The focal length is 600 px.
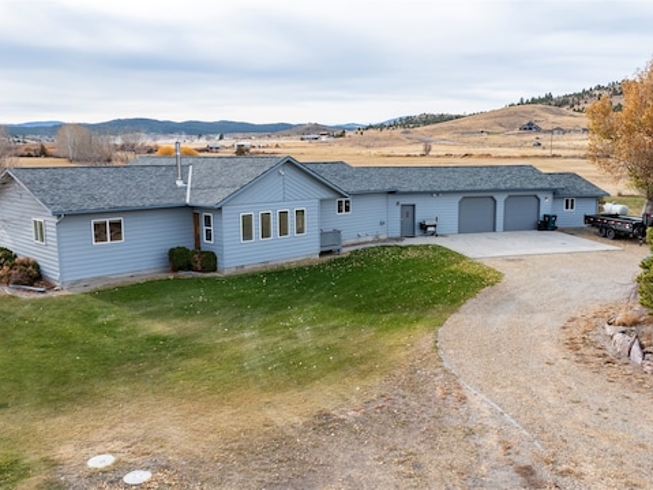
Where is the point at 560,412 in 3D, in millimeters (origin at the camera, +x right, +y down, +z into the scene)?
(4435, 3174, 11133)

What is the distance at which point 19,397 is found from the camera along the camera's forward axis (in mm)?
13668

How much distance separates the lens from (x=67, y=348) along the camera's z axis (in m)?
16.7

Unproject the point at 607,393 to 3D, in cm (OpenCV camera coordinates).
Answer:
(578, 306, 1205)

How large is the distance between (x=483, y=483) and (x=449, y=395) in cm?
336

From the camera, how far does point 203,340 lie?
17.1m

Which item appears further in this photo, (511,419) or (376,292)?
(376,292)

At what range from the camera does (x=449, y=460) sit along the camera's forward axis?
31.4 ft

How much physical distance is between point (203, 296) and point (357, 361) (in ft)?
27.4

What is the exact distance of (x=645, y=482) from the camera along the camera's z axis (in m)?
8.68

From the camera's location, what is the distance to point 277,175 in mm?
25429

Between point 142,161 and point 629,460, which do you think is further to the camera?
point 142,161

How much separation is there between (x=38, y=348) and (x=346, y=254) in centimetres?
1430

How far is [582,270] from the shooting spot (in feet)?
75.9

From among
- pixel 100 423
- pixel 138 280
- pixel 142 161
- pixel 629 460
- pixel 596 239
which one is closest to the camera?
pixel 629 460

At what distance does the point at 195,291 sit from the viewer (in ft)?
72.0

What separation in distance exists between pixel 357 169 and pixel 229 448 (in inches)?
950

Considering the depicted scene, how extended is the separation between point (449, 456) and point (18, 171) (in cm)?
2039

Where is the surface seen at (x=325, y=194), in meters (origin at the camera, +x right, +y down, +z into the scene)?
(-0.04, -2.29, 27.46)

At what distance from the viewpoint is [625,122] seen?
110 ft

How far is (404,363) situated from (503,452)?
4.58 metres

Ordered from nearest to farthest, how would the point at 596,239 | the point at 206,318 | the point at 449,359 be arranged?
1. the point at 449,359
2. the point at 206,318
3. the point at 596,239
